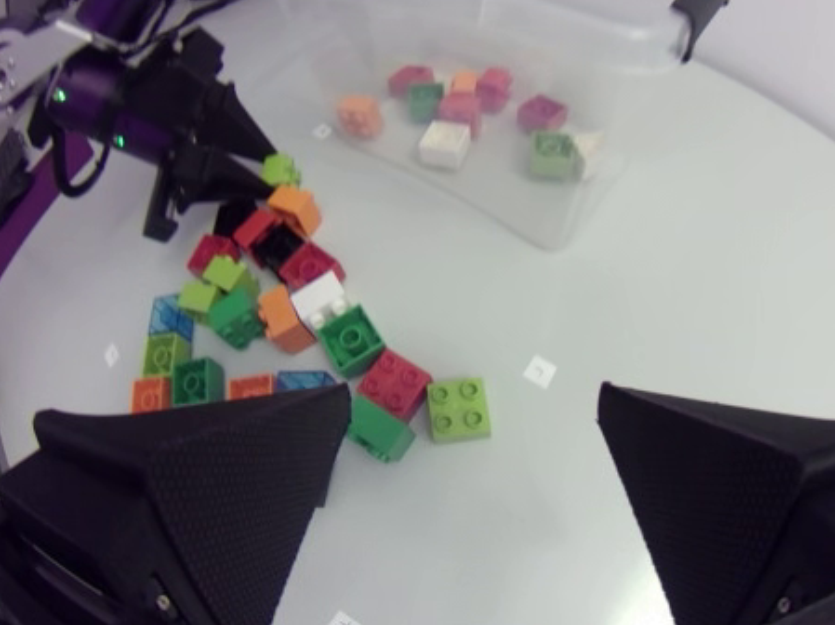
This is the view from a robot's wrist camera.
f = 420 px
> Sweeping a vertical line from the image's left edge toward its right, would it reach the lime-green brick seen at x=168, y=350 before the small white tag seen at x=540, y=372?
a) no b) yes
b
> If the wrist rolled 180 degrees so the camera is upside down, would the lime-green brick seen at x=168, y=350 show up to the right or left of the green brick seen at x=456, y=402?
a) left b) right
b
